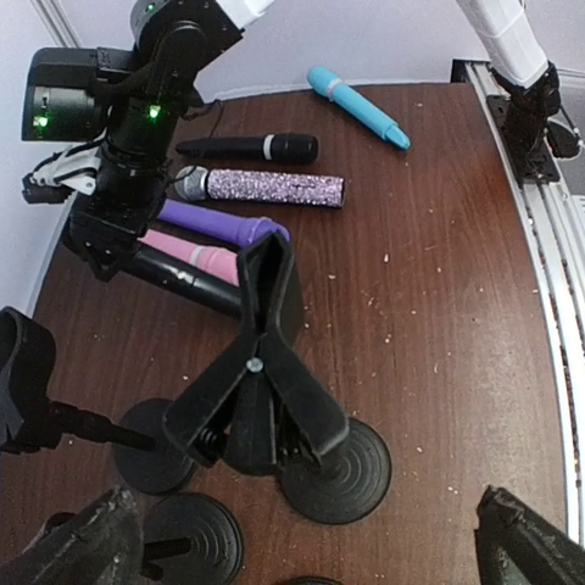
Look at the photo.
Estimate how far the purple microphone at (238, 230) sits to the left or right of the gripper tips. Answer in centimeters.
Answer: Centering the tool tip on the purple microphone at (238, 230) calls for a sideways translation of 8.6 cm to the left.
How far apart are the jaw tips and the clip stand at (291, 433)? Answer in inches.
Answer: Measured at the fingertips, my distance to the clip stand at (291, 433) is 0.9 in.
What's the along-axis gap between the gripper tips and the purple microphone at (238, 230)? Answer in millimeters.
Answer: Moving straight along its axis, the tool tip reaches the level of the purple microphone at (238, 230) after 417 mm.
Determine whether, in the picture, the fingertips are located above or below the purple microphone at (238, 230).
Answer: In the picture, the fingertips are below the purple microphone at (238, 230).
